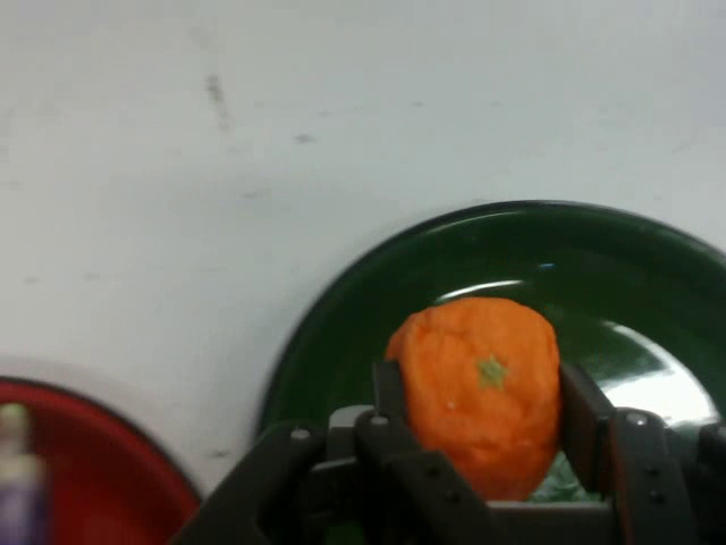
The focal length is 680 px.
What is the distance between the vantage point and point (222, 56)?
1.233 feet

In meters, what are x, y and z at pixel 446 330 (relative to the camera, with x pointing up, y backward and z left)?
(-0.015, -0.177, -0.021)

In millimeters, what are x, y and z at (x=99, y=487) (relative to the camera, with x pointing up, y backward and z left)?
(-84, -270, 103)

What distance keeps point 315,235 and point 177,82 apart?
12.4 centimetres

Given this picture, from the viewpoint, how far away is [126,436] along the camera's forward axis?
25.4 cm

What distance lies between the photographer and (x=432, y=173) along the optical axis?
1.087 feet

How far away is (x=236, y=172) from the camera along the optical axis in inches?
13.47

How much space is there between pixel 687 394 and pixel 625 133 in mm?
128

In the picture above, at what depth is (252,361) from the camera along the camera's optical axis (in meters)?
0.30

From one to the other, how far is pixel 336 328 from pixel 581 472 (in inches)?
5.32

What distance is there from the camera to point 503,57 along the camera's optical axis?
35.8cm

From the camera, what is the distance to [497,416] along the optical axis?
0.16 m

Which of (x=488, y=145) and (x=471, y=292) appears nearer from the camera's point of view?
(x=471, y=292)

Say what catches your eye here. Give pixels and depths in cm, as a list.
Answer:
- orange (480, 385): 16.4 cm
- green plate (374, 323): 28.0 cm

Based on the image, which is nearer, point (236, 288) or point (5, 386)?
point (5, 386)

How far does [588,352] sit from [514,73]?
0.15m

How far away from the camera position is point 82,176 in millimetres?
349

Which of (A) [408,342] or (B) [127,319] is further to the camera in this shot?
(B) [127,319]
